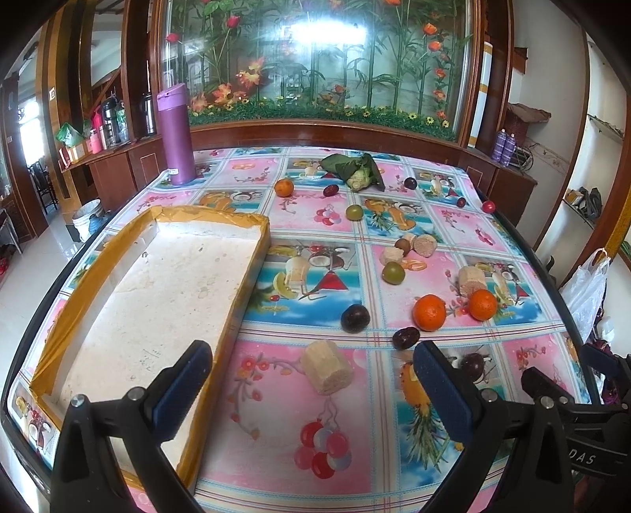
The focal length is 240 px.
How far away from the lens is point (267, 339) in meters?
0.206

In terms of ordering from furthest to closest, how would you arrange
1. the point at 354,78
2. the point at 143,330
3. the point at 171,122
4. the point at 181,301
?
the point at 354,78
the point at 171,122
the point at 181,301
the point at 143,330

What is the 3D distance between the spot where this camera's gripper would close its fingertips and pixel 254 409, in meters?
0.086

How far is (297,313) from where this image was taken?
22.8cm

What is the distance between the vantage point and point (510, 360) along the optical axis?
7.24 inches

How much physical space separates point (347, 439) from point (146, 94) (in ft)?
5.783

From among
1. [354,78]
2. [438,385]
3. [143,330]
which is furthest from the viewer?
[354,78]

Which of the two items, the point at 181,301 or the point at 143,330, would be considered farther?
the point at 181,301

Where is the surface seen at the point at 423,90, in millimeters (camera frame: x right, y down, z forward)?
(633, -1027, 973)

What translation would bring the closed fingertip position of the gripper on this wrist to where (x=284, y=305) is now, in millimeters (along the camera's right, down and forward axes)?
(-27, -2, 104)

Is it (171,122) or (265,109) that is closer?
(171,122)

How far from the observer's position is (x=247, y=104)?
3.463 ft

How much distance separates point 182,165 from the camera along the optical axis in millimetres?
422

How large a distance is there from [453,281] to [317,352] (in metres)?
0.206

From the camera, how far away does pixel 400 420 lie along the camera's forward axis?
15.4 cm

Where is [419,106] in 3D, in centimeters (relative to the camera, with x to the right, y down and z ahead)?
(61.3, -94.0, 103.9)

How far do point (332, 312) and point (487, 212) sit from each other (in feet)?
1.471

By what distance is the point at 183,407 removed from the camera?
7.3 cm

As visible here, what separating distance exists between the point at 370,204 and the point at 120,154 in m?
1.469

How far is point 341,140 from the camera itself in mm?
1135

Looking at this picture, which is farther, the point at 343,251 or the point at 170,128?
the point at 170,128

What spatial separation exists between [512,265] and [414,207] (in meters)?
0.205

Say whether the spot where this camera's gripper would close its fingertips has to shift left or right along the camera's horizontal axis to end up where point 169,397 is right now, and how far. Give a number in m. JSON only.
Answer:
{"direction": "left", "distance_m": 0.049}

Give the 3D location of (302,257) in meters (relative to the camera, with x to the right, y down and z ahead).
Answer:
(-0.011, -0.017, 0.284)

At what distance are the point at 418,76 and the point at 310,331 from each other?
57.73 inches

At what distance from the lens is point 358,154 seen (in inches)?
20.54

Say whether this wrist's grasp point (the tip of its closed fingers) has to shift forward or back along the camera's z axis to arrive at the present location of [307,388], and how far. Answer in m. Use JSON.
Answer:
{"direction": "forward", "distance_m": 0.044}
